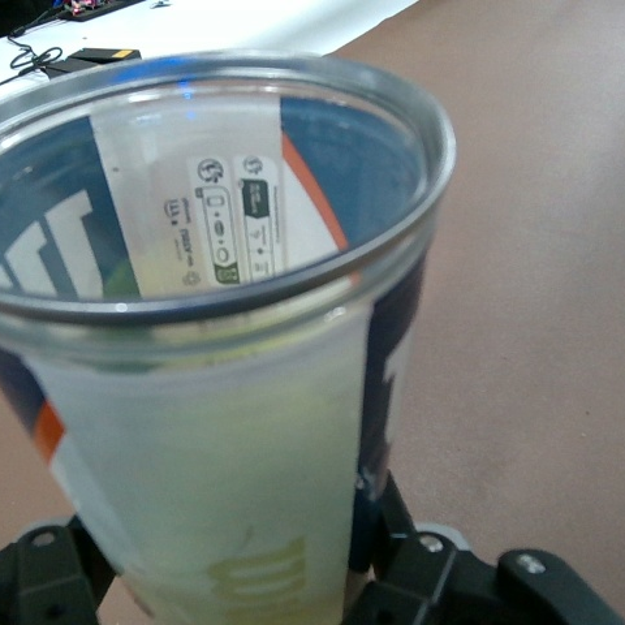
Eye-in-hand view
<question>Give the distance from the end effector fingertips to the can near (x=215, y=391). (Unit: cm) No need to be exact.</question>
<answer>11 centimeters.</answer>
